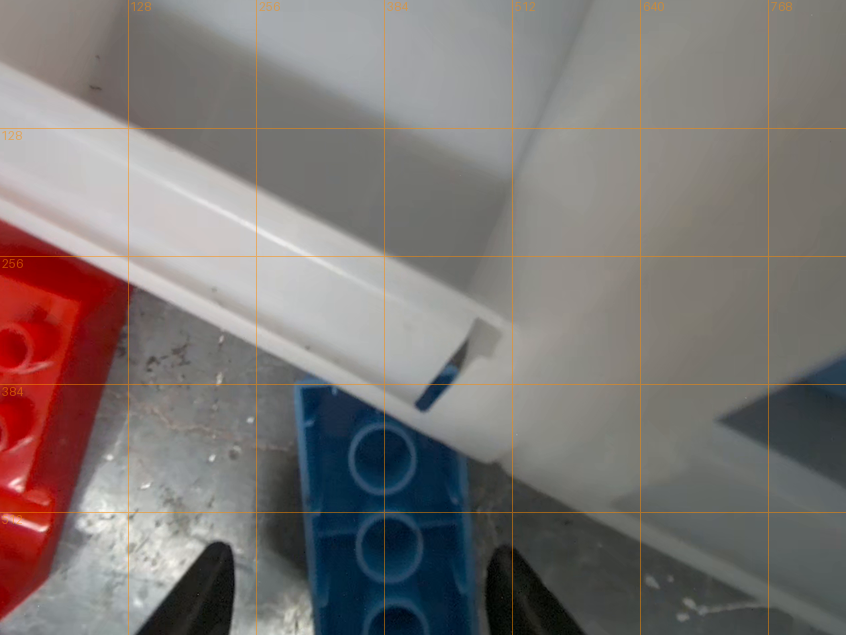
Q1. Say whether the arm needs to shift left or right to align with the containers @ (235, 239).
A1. left

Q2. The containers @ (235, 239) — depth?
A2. approximately 2.6 in

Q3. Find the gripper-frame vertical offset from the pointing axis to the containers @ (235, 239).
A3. 2.6 in up

